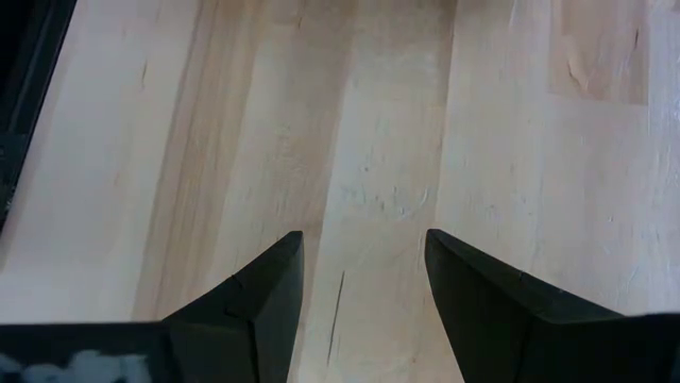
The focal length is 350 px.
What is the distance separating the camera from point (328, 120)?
156mm

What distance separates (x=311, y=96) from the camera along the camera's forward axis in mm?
158

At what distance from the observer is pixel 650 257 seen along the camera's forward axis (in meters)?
0.14

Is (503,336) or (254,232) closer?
(503,336)

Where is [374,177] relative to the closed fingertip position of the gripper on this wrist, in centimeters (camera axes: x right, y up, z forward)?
(0.5, 2.5, 4.1)

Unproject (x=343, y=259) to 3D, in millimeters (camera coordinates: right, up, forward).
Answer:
(3, -28, 144)

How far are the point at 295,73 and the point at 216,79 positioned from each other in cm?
3.8

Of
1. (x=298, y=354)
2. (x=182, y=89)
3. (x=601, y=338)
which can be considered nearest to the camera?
(x=601, y=338)

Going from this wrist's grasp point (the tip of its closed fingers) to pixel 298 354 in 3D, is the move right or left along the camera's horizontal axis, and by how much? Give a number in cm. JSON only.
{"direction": "left", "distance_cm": 2.6}

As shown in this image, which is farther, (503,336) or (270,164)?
(270,164)

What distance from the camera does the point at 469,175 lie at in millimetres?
149

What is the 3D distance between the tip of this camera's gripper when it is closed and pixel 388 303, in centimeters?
4.2

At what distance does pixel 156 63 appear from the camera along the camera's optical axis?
0.16 metres

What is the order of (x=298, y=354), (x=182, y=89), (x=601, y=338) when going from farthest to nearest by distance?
1. (x=182, y=89)
2. (x=298, y=354)
3. (x=601, y=338)

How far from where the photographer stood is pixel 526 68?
15.7 cm

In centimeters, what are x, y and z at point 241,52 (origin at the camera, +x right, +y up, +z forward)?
(-4.5, 6.6, 16.4)

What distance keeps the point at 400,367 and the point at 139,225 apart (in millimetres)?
124

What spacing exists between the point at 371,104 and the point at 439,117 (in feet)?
0.10

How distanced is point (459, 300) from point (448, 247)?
13mm

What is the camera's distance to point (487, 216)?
0.476 feet

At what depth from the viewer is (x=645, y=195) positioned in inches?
5.66

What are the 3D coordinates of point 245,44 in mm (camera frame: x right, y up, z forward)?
(-44, 70, 164)

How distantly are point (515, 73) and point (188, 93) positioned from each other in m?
0.15

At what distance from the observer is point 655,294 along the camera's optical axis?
0.14 meters

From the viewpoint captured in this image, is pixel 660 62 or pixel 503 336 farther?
pixel 660 62

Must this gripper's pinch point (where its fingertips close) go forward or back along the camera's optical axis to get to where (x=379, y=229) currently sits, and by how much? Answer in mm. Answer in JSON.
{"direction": "forward", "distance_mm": 37}
